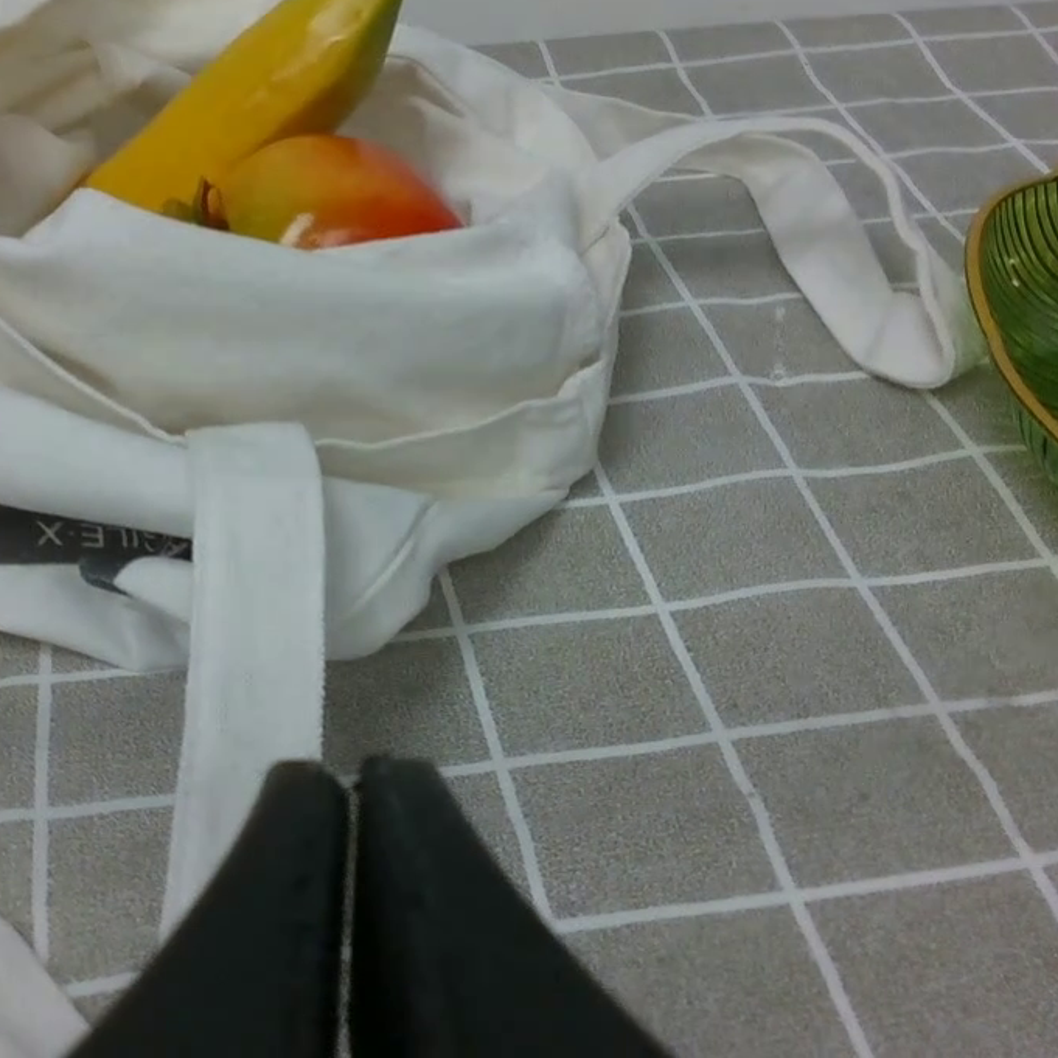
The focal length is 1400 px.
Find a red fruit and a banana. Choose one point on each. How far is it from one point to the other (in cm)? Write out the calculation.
Red fruit: at (325, 190), depth ≈ 33.6 cm
Banana: at (285, 84), depth ≈ 35.8 cm
Difference in the image plane ≈ 3.4 cm
Depth difference = 35.8 - 33.6 = 2.2 cm
Distance = sqrt(difference in the image plane^2 + depth difference^2) = sqrt(3.4^2 + 2.2^2) = 4.0 cm
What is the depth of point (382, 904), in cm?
9.3
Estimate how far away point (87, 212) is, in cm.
29.2
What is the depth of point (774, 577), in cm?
33.6
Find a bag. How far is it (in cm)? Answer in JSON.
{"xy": [118, 431], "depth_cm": 28.7}
